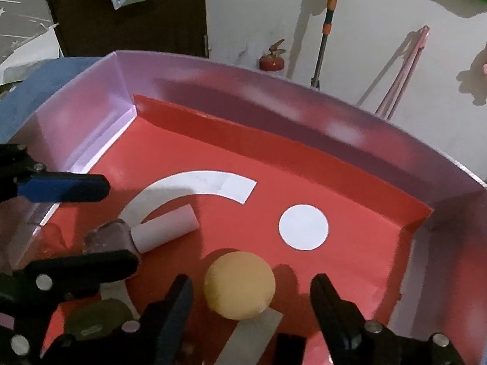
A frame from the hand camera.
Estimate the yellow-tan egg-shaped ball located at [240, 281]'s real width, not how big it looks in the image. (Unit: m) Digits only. 0.038
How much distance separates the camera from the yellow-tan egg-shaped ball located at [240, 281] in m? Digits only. 0.128
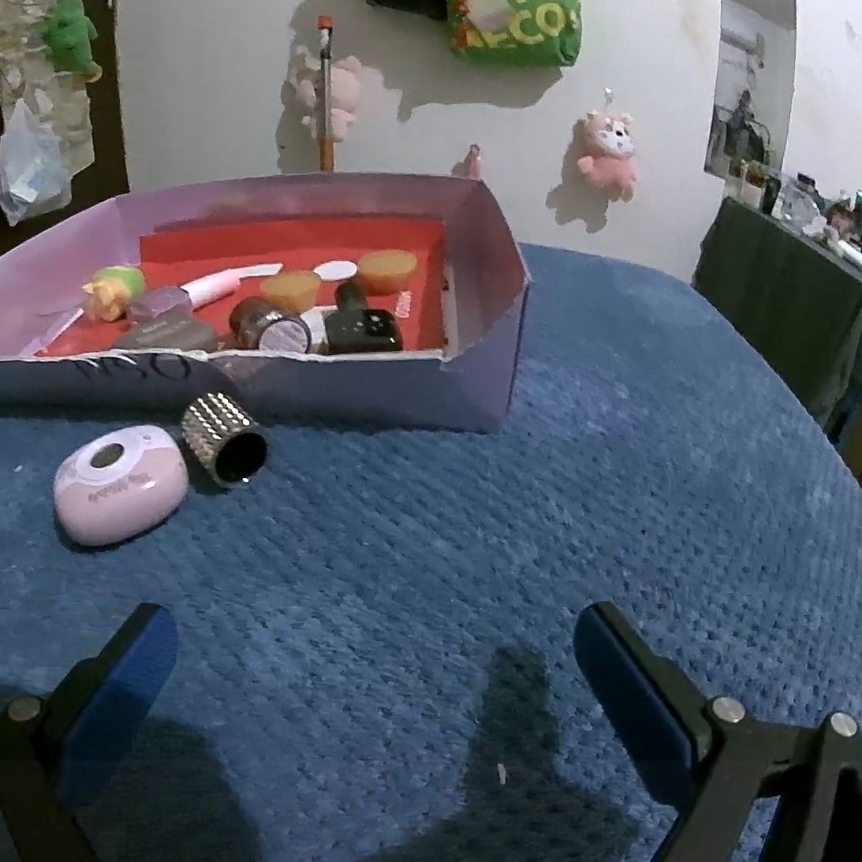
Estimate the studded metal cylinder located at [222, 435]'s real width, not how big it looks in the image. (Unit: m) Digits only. 0.024
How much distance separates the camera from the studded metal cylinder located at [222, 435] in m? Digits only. 0.160
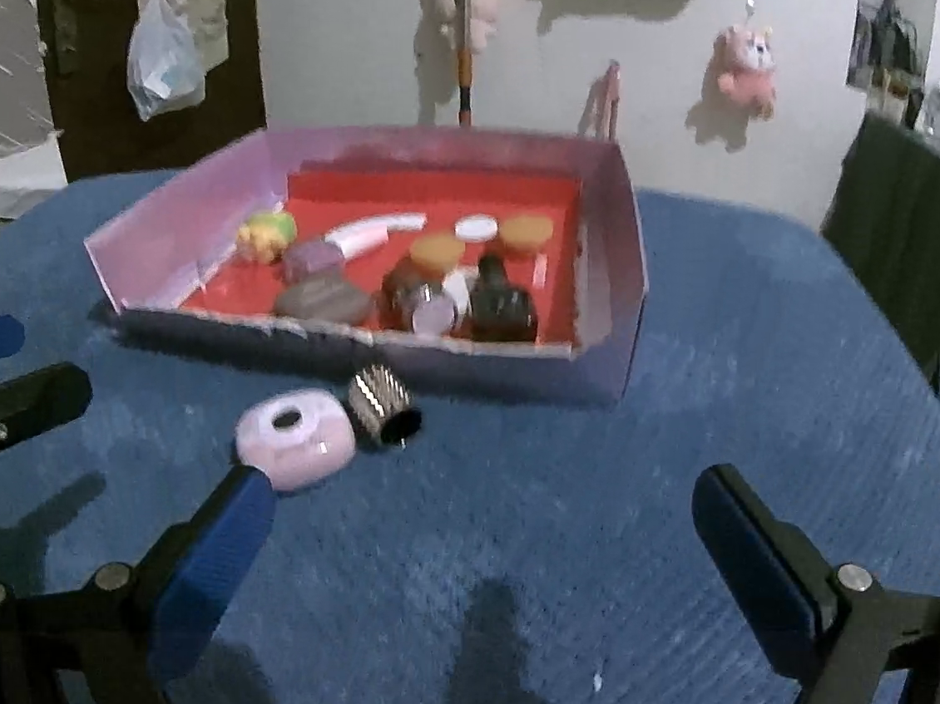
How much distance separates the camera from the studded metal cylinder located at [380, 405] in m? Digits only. 0.210
